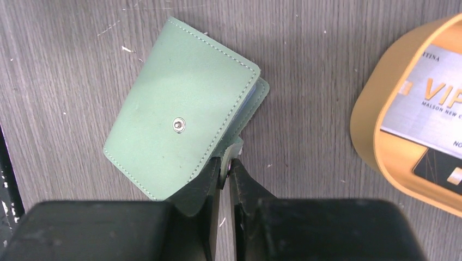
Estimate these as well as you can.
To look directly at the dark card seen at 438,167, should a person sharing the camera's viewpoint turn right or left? right
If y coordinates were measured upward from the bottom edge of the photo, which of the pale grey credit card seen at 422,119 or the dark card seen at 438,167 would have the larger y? the pale grey credit card
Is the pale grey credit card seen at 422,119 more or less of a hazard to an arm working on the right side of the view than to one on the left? more
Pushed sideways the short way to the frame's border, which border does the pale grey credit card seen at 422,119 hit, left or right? right
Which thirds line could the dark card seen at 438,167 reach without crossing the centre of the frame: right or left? right
